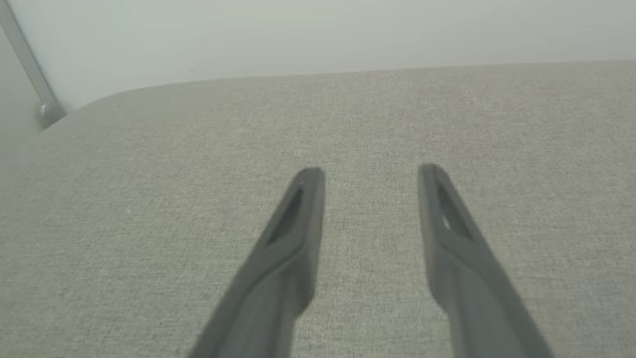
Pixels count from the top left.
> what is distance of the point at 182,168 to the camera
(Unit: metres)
0.358 metres
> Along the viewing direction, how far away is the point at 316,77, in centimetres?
50.1 centimetres
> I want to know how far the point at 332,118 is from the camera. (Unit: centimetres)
39.0 centimetres
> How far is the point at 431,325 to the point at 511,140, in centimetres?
17.2 centimetres
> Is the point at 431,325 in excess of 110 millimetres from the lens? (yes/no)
yes
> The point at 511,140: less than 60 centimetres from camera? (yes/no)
yes
